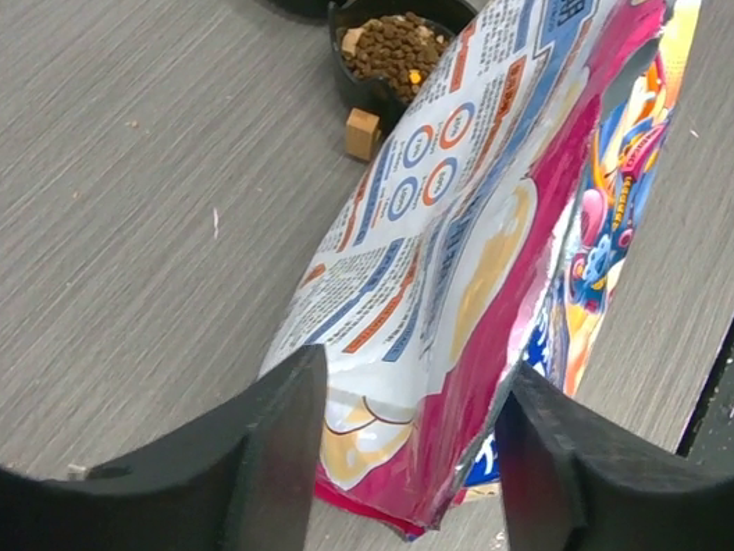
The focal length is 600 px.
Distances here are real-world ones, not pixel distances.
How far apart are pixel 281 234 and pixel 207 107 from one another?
0.127 m

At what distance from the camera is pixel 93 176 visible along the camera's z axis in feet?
1.526

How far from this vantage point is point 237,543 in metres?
0.078

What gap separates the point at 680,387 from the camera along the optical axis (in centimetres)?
43.4

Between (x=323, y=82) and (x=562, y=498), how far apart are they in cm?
48.0

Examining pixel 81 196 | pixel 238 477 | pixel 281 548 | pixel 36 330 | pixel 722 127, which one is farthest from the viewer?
pixel 722 127

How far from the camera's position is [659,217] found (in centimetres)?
48.7

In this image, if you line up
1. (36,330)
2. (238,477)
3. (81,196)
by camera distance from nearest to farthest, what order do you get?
1. (238,477)
2. (36,330)
3. (81,196)

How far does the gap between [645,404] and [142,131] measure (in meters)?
0.436

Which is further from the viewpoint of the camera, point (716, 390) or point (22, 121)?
point (22, 121)

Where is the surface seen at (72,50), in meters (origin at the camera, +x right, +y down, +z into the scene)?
(-0.236, -0.181, 0.505)

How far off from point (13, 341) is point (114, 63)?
23.4cm

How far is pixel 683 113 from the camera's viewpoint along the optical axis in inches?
20.87

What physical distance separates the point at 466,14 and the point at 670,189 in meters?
0.228

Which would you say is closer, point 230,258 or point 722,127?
point 230,258

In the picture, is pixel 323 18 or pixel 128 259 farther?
pixel 323 18

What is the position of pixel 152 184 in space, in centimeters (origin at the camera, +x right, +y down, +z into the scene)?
(-16.0, -6.8, 46.6)

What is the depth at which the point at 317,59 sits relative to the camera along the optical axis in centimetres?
52.0

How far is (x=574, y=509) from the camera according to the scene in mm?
70

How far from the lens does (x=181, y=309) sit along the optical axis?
1.418 ft

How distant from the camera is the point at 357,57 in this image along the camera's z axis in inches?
18.91

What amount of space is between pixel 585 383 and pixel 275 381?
36.5 centimetres

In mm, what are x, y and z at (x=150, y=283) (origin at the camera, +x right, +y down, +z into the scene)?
(-152, 6, 438)
